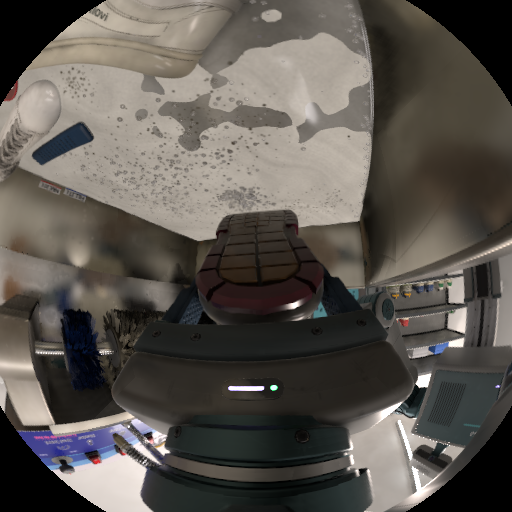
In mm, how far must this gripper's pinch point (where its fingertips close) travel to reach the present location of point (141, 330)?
199

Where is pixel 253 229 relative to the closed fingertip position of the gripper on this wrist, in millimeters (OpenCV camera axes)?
(-7, -51, 47)

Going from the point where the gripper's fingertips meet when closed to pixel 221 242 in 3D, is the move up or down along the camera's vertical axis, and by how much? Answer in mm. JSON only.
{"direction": "up", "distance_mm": 35}

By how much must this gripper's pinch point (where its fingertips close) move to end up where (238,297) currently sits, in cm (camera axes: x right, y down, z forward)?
(-1.4, 0.4, -6.4)

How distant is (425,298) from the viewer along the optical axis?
56.66 inches

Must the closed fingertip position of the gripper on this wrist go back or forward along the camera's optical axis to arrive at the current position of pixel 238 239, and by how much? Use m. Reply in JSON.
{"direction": "forward", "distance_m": 0.020}

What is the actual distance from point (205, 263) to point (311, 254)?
0.280 feet

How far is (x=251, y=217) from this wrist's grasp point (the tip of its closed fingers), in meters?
0.131

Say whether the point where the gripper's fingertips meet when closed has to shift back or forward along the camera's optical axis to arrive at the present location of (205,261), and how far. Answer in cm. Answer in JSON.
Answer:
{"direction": "back", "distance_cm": 1.9}

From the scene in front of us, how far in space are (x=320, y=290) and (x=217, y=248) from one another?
10.1cm

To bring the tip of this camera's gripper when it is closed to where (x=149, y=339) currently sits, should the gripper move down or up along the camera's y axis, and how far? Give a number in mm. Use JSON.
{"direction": "down", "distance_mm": 18}

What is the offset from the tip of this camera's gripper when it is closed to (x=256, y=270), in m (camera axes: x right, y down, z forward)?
(-0.003, -0.009, -0.033)

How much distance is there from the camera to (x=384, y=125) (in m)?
0.105

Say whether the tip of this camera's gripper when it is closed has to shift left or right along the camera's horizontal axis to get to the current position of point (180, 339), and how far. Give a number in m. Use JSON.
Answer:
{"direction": "left", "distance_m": 0.036}

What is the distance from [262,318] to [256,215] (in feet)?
0.673

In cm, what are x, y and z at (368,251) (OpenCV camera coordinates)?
(22.9, -0.9, 31.5)

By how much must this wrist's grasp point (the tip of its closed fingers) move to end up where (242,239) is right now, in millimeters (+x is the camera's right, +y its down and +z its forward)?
(-18, -37, 19)

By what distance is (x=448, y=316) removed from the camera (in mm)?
1206

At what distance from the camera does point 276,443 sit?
0.023 m

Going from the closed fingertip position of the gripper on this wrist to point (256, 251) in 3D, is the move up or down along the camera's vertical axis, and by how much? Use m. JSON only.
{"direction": "up", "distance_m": 0.024}
